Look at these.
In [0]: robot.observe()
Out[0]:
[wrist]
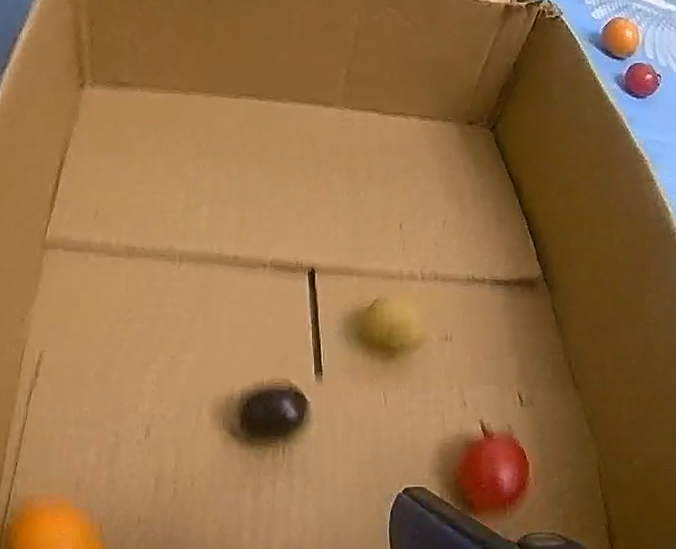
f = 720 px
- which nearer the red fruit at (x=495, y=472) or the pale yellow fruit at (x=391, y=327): The red fruit.
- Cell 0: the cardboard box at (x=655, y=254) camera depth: 296 millimeters.
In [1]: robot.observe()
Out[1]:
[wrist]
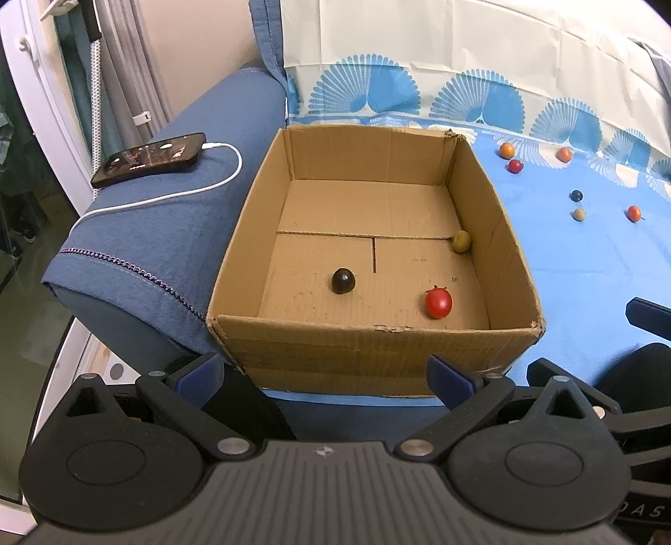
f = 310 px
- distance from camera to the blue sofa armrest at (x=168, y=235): 282 millimeters.
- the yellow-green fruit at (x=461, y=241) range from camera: 382 millimeters.
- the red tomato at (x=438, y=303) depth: 321 millimeters.
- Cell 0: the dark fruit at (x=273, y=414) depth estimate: 285 millimeters.
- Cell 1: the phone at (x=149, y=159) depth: 324 millimeters.
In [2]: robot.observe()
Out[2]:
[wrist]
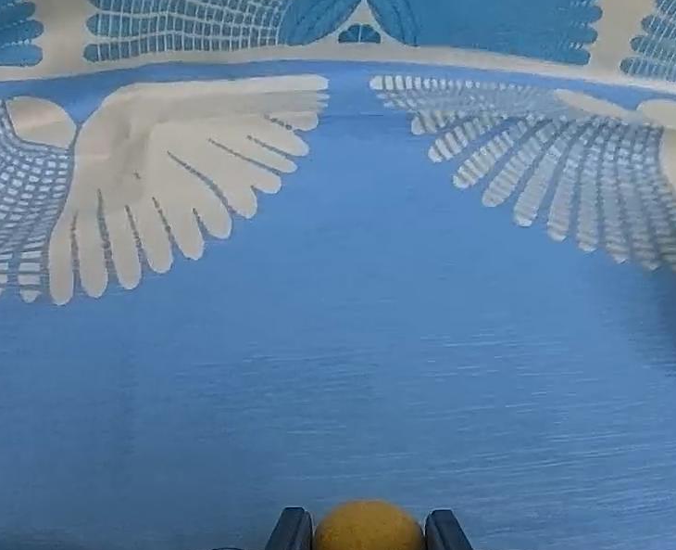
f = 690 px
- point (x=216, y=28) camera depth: 331 millimeters.
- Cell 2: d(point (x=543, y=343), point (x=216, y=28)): 219 millimeters.
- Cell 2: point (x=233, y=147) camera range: 316 millimeters.
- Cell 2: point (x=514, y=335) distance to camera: 263 millimeters.
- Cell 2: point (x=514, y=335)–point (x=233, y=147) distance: 154 millimeters.
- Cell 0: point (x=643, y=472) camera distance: 284 millimeters.
